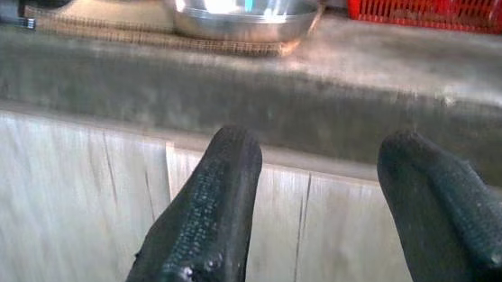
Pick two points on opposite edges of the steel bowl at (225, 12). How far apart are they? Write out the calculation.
Actual span ≈ 15.0 cm
Edge pixels: (169, 9), (313, 19)
Span in pixels = √((313 - 169)² + (19 - 9)²) = 144 px
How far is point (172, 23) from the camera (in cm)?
42.5
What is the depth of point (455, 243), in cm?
6.2
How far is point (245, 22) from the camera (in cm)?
34.3
